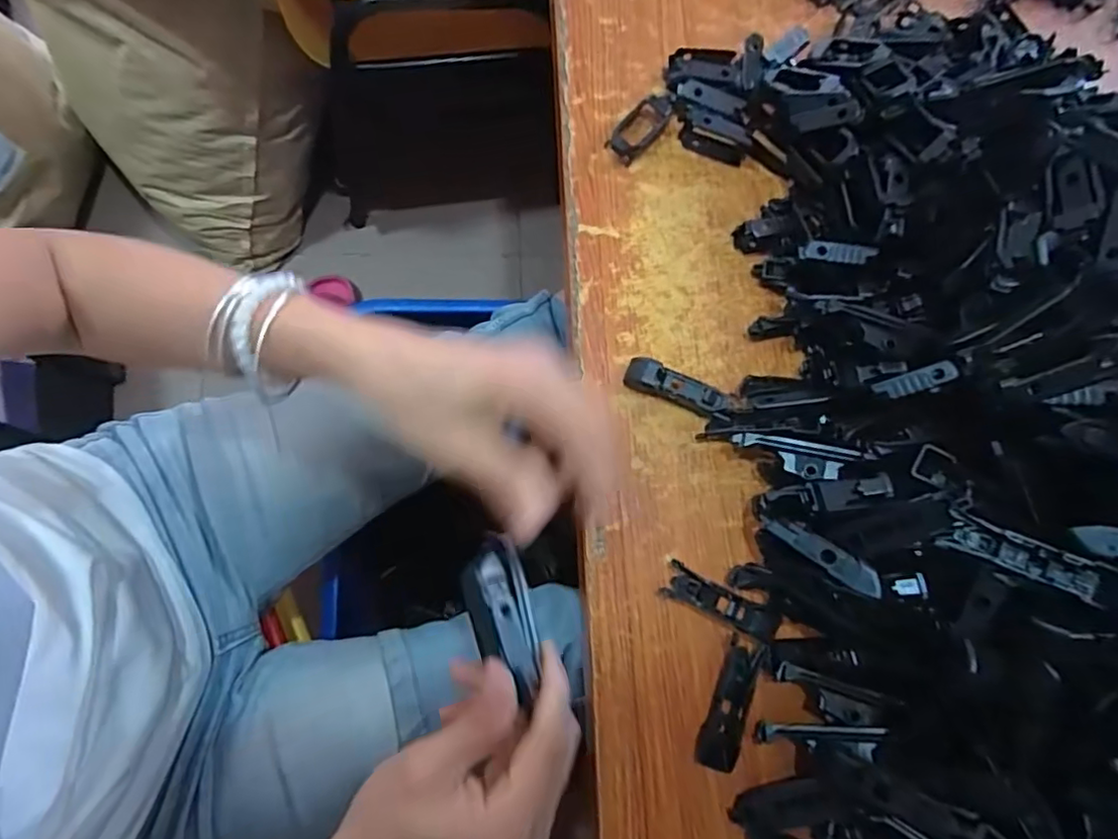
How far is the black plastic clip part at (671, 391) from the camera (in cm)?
35.3
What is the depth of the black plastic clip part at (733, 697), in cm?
31.9
